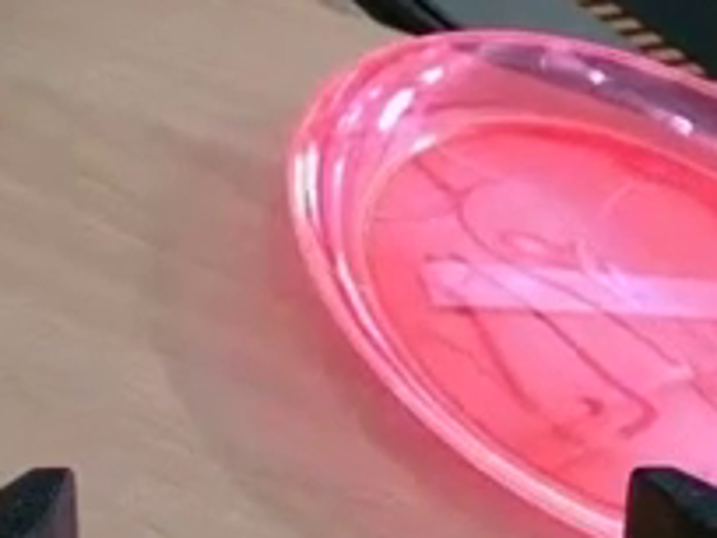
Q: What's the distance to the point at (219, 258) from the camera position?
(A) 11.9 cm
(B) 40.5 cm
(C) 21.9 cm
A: C
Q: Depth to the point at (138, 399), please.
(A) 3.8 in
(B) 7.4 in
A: B
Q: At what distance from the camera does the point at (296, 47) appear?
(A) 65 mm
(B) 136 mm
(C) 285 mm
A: C
